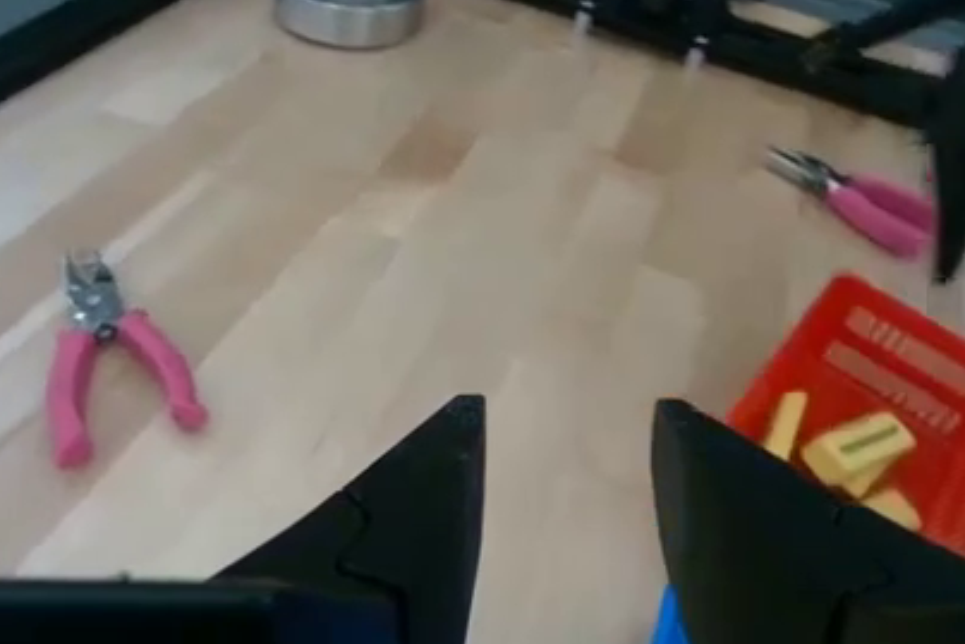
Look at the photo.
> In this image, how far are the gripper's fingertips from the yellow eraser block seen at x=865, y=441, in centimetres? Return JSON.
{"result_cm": 34.0}
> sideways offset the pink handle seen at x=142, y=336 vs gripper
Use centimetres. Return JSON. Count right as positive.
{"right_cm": -18.5}
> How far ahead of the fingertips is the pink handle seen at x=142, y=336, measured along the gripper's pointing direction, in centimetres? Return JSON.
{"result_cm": 25.6}
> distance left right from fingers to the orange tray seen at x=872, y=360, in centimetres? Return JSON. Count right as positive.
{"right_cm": 19.1}
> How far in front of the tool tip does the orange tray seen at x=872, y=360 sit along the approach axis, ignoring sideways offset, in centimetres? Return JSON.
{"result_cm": 28.0}
